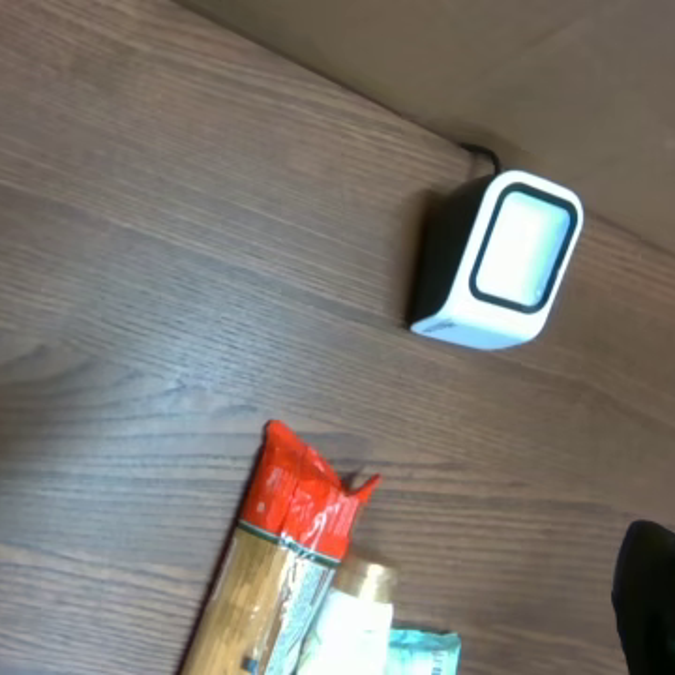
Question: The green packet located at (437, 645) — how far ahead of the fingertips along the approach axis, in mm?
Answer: 241

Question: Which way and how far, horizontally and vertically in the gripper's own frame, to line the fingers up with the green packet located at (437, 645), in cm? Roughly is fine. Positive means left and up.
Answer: -12, -34

